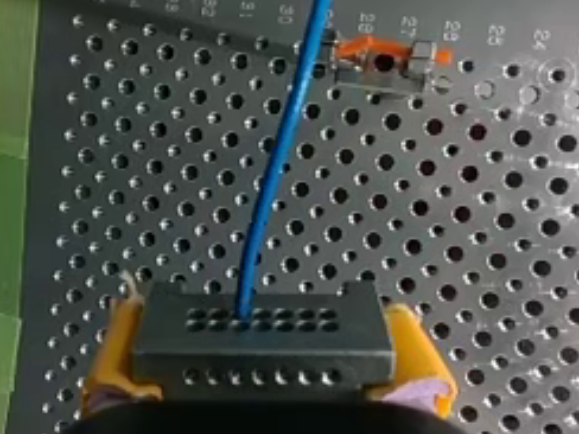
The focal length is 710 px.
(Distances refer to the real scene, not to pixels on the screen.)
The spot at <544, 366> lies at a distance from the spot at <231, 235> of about 17.0 cm.
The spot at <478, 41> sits 34.2 cm from the camera.
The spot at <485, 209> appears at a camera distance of 35.3 cm.
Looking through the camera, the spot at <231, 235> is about 37.8 cm away.
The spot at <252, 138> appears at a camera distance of 36.8 cm.
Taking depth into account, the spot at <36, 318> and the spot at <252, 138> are 16.6 cm apart.
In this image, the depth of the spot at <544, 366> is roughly 35.9 cm.
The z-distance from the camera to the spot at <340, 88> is 35.6 cm.
